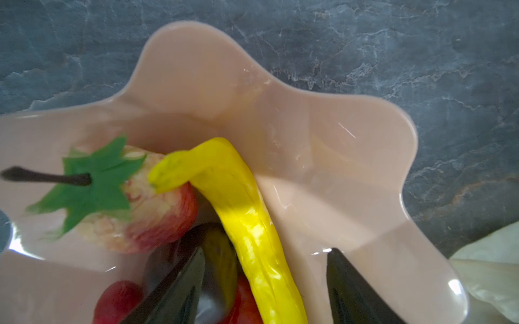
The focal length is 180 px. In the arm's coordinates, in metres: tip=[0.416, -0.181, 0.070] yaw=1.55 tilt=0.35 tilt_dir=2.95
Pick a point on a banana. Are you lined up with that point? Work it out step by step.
Banana: pixel (244, 224)
Where the gripper would land: (258, 234)
Offset right in the image ~ -0.009 m
Offset up in the image ~ 0.008 m
Image right, in the arm's axes = (cos(yaw), sin(yaw)) = (cos(1.55), sin(1.55)) = (0.021, 1.000)
Image up, in the arm's axes = (-sin(yaw), cos(yaw)) = (-1.000, 0.021)
Move = offset right * image right + offset up * image up = -0.009 * (0.021, 1.000) + 0.008 * (-1.000, 0.021) = (-0.008, -0.009) m
New position = tip + move = (0.416, -0.181) + (-0.008, -0.009) = (0.408, -0.190) m
Distance to move = sqrt((-0.008)**2 + (-0.009)**2) = 0.012 m
Lined up (within 0.02 m)? 0.012 < 0.02, so yes
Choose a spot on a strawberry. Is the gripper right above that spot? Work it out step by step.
Strawberry: pixel (157, 213)
Where the gripper would land: (258, 234)
Offset right in the image ~ -0.048 m
Offset up in the image ~ 0.028 m
Image right, in the arm's axes = (cos(yaw), sin(yaw)) = (cos(1.55), sin(1.55)) = (0.021, 1.000)
Image up, in the arm's axes = (-sin(yaw), cos(yaw)) = (-1.000, 0.021)
Move = offset right * image right + offset up * image up = -0.048 * (0.021, 1.000) + 0.028 * (-1.000, 0.021) = (-0.029, -0.047) m
New position = tip + move = (0.416, -0.181) + (-0.029, -0.047) = (0.387, -0.228) m
Distance to move = sqrt((-0.029)**2 + (-0.047)**2) = 0.055 m
Lined up (within 0.02 m)? 0.055 >= 0.02, so no
